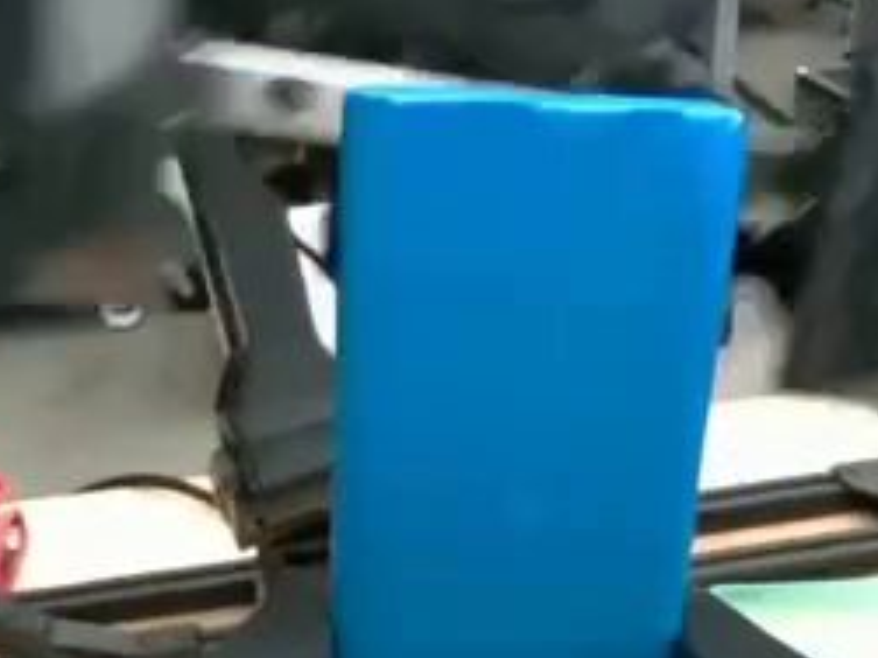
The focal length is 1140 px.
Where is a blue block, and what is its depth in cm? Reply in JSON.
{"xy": [536, 204], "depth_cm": 7.9}
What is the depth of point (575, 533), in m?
0.09
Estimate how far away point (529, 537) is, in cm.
8.7
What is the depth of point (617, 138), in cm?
7.8
